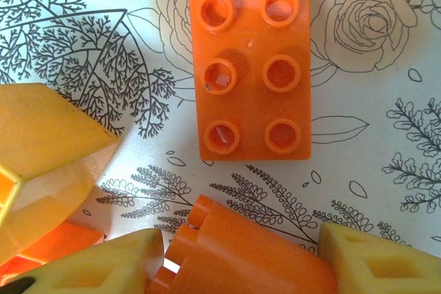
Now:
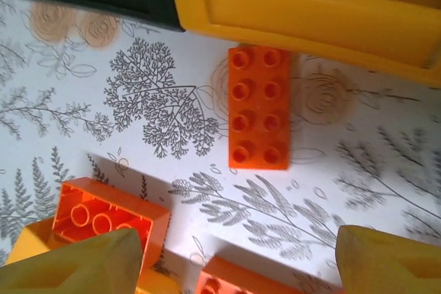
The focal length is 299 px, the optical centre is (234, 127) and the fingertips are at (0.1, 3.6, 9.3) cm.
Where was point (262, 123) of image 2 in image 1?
[262, 74]
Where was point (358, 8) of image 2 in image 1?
out of view
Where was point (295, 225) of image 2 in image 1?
[315, 241]
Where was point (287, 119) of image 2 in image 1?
[308, 64]
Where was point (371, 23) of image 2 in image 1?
out of view
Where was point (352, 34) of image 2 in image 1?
out of view
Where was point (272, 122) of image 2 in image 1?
[281, 71]
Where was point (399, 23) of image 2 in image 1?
out of view
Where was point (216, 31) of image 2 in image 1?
out of view
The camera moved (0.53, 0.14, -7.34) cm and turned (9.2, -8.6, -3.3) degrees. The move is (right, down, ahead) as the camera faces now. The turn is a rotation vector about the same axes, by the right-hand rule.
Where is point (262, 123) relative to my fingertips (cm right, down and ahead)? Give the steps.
Same point in image 1: (262, 74)
Lens distortion: small
Corrected for the turn = (262, 74) rotated by (-9.2, 8.6, 3.3) degrees = (309, 125)
Parallax in x = 309 − 262 = 47 px
Pixels from centre = 309 − 234 = 75 px
Depth = (focal length × move right − pixels from centre × move ahead) / parallax = (299 × 0.53 − 75 × (-7.34)) / 47 = (158.47 − (-550.5)) / 47 = 708.97 / 47 = 15.1 cm
Right of the camera = (x − centre x) × depth / focal length = (262 − 234) × 15.1 / 299 = 1.4 cm
Down from the camera = (y − centre y) × depth / focal length = (123 − 127) × 15.1 / 299 = -0.2 cm
Offset = (right, down, depth) − fingertips = (1.4, -0.2, 15.1) − (0.1, 3.6, 9.3) = (1.3, -3.8, 5.8) cm
Would the fingertips close on that exact spot? no
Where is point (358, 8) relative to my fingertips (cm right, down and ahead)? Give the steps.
Same point in image 1: out of view, so can't triangulate
Depth ≈ 10.5 cm
Right of the camera = (x − centre x) × depth / focal length = (358 − 234) × 10.5 / 299 = 4.4 cm
Down from the camera = (y − centre y) × depth / focal length = (8 − 127) × 10.5 / 299 = -4.2 cm
Offset = (right, down, depth) − fingertips = (4.4, -4.2, 10.5) − (0.1, 3.6, 9.3) = (4.3, -7.8, 1.2) cm
Would the fingertips close on that exact spot? no
